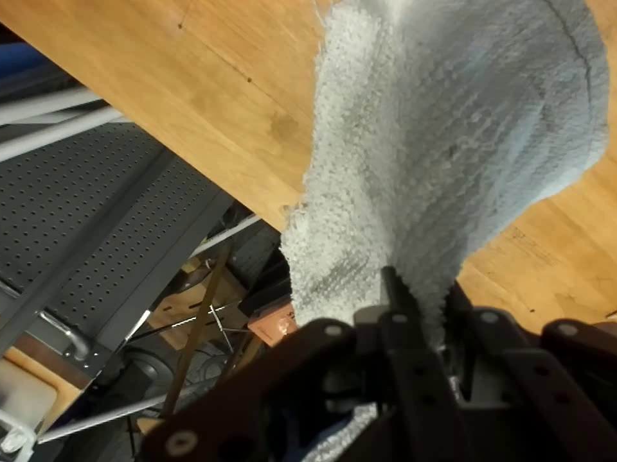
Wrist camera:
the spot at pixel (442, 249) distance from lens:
145 millimetres
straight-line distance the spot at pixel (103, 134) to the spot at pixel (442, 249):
1222 millimetres
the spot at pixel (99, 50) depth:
547 millimetres
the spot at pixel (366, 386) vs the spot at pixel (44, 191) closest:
The spot at pixel (366, 386)
